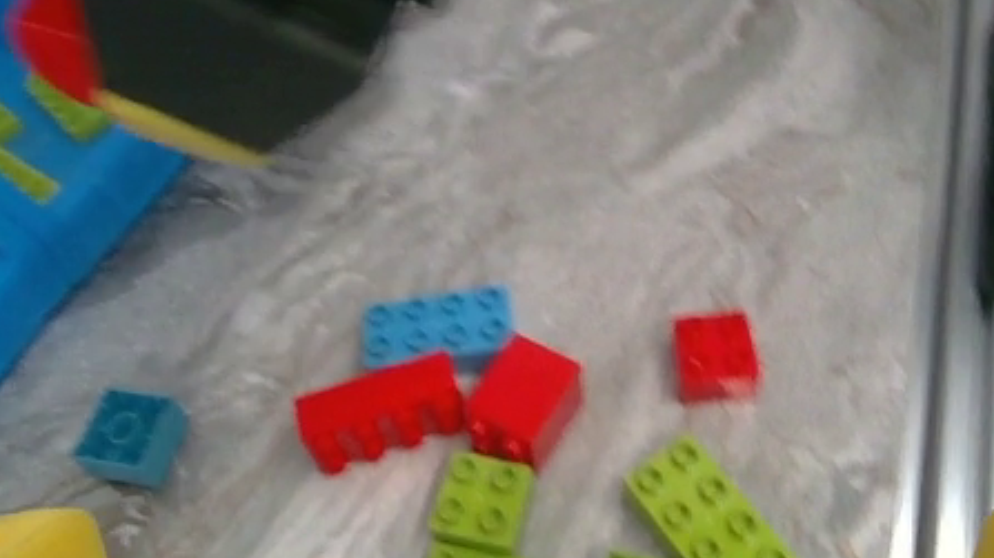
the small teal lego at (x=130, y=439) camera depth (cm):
34.5
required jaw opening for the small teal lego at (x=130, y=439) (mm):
39
